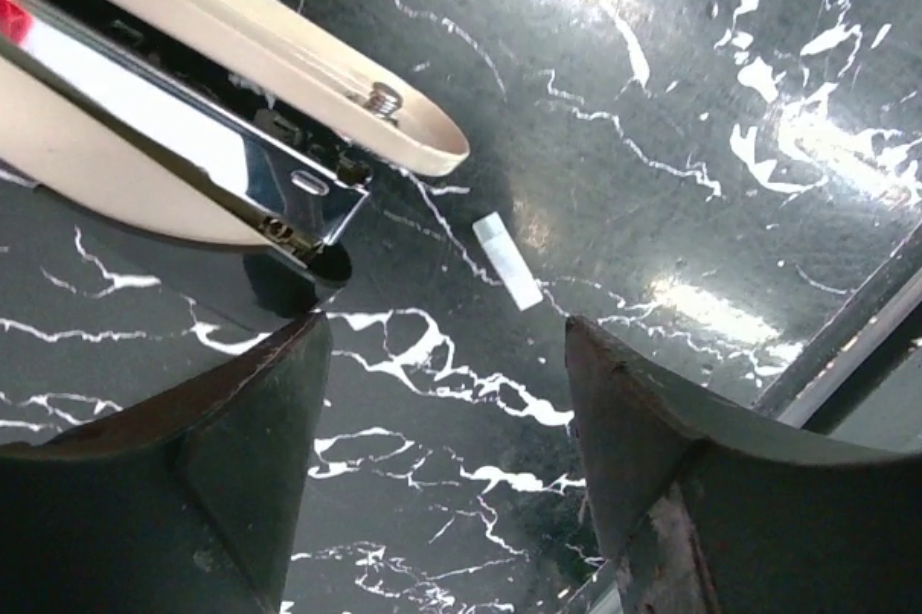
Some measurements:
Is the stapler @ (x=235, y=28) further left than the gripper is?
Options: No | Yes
Yes
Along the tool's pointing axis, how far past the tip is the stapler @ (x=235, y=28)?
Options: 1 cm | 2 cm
2 cm
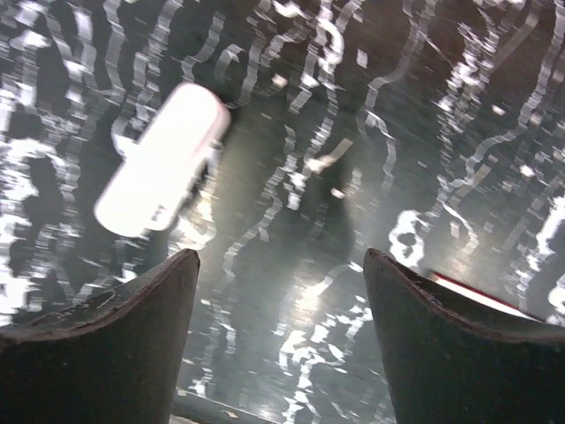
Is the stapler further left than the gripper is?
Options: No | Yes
Yes
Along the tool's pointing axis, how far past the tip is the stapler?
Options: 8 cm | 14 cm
8 cm
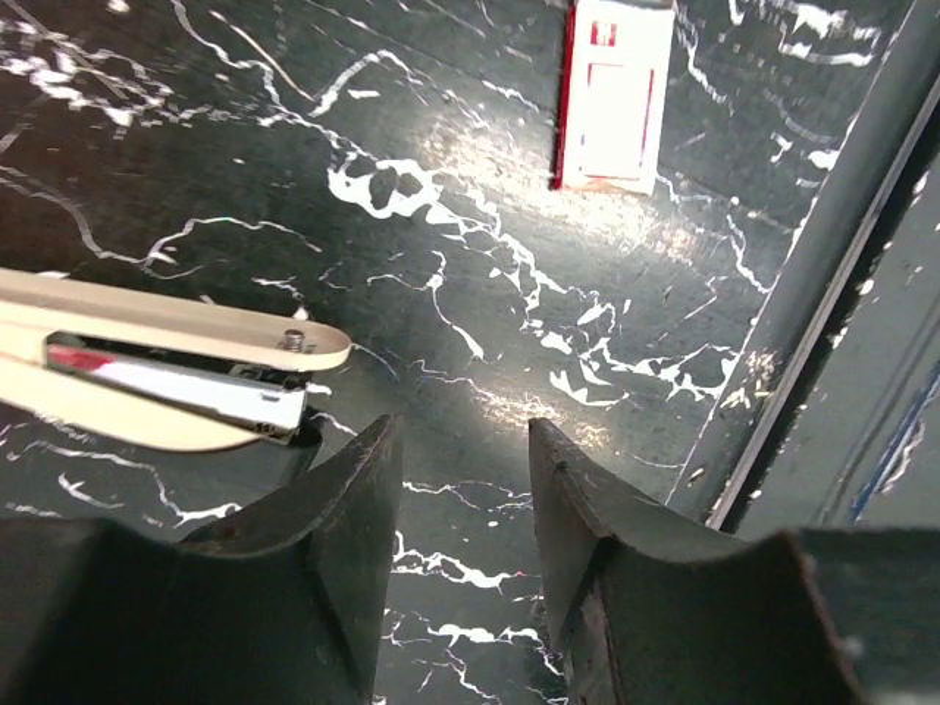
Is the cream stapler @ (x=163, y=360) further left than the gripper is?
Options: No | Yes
Yes
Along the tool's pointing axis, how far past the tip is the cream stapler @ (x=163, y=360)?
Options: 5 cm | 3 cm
5 cm
